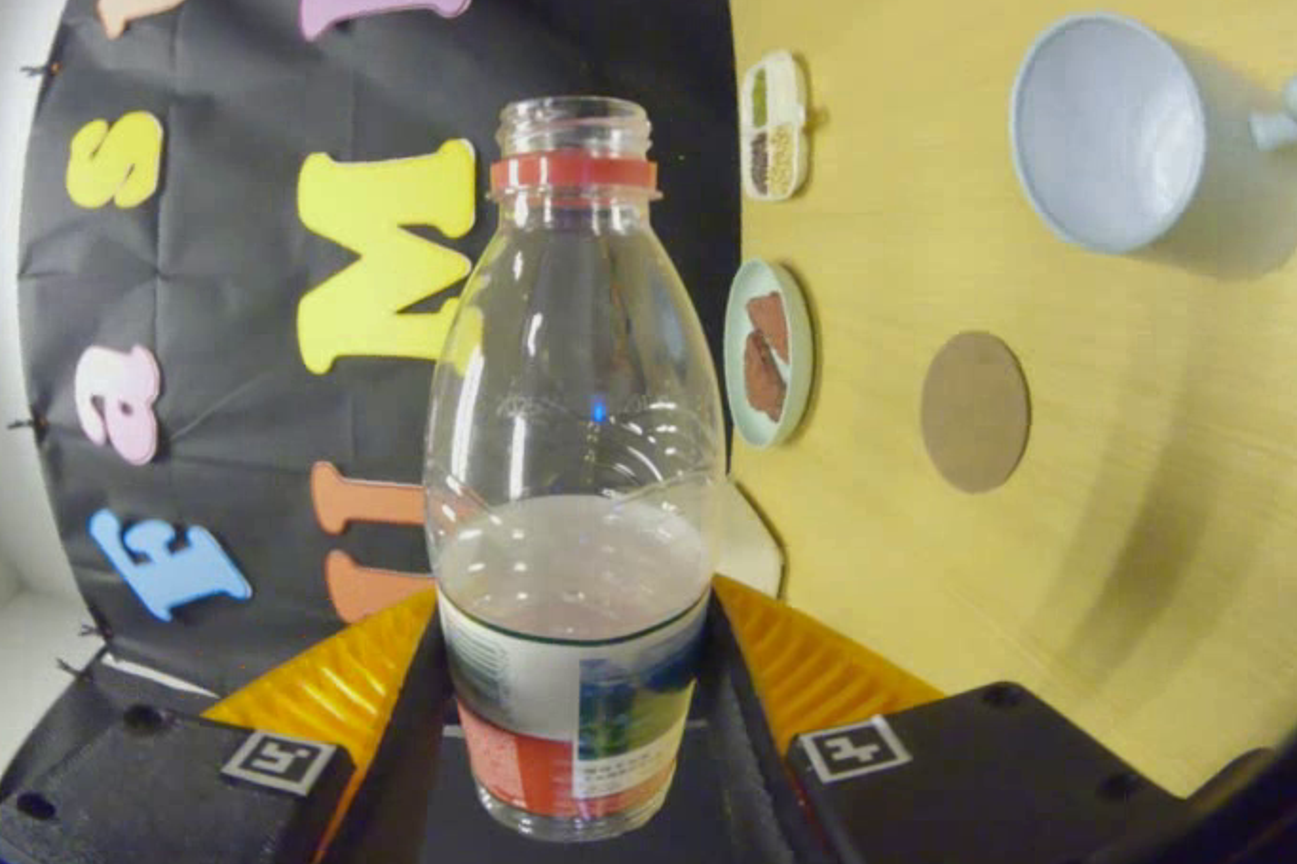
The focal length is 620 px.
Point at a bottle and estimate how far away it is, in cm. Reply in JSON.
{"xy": [578, 435], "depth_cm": 10.0}
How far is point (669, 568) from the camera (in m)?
0.103
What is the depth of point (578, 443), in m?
0.100
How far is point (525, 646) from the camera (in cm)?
10.0
